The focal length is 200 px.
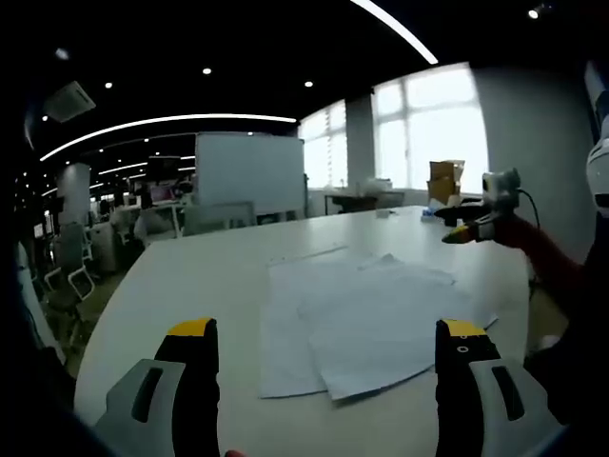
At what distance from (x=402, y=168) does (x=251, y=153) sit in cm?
220.5

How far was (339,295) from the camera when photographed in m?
0.378

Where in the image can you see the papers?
(367, 319)

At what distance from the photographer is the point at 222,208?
42.88 inches

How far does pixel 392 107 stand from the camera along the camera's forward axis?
2.551 metres

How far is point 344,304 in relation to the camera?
346mm

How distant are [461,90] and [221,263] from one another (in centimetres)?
294.7

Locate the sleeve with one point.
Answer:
(548, 256)

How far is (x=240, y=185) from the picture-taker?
131.2 cm

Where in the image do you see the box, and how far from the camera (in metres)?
(445, 182), 1.430 metres

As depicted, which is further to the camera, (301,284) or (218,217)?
(218,217)

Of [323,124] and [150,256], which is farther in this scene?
[323,124]

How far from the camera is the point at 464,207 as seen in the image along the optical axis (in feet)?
1.185

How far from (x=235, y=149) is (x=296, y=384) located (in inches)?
55.48

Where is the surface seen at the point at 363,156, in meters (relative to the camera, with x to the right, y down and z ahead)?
(0.725, -1.240, 3.209)

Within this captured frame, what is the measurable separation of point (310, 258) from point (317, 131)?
13.899ft

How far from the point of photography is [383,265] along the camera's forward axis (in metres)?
0.520

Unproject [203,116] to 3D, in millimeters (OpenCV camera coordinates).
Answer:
(-2398, -2285, 3060)

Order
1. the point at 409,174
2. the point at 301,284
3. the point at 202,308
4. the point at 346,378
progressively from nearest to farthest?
the point at 346,378 → the point at 202,308 → the point at 301,284 → the point at 409,174

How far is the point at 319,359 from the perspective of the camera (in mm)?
216
